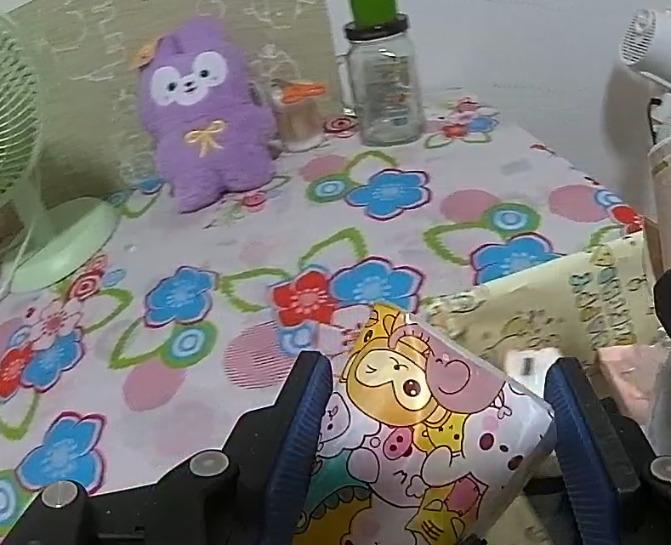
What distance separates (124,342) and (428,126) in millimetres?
420

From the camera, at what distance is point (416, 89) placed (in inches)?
21.78

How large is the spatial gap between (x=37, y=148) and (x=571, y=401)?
518 millimetres

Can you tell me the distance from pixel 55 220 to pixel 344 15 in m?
0.454

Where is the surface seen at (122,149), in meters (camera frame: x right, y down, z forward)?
(-0.292, -0.157, 0.654)

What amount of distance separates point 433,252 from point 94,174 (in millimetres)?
497

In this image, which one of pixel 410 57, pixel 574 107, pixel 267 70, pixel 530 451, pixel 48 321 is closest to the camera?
pixel 530 451

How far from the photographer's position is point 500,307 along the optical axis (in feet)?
0.745

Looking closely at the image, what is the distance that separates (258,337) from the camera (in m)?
0.387

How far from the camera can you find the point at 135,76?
606 millimetres

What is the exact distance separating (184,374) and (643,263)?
312 mm

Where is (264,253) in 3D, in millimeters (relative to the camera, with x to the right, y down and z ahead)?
(-64, -16, 472)

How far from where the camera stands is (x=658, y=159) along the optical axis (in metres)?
0.113

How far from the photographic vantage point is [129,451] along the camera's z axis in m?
0.326

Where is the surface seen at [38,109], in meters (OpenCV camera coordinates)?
(-0.293, -0.145, 0.429)

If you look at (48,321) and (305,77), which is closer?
(48,321)

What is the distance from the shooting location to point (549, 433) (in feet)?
0.311

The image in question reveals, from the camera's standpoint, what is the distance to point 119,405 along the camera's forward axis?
1.190 feet

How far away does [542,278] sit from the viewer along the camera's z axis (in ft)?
0.734

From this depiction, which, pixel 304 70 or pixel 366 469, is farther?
pixel 304 70

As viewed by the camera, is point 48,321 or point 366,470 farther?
point 48,321

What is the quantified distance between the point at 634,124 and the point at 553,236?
60.4cm

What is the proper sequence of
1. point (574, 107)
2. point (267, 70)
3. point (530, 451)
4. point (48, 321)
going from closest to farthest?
point (530, 451) → point (48, 321) → point (267, 70) → point (574, 107)
